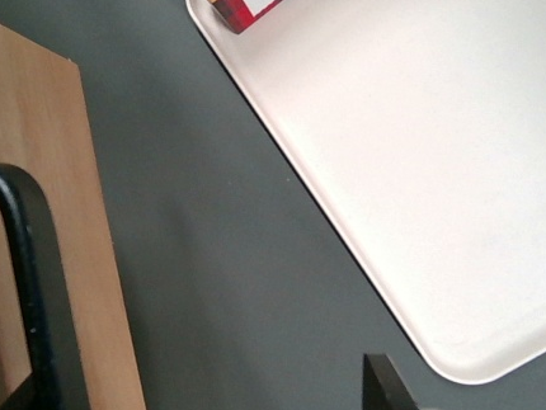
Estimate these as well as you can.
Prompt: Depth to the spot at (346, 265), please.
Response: Approximately 380 mm.

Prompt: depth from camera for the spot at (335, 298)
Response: Around 382 mm.

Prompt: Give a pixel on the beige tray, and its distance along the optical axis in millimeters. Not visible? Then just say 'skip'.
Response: (467, 130), 360 mm

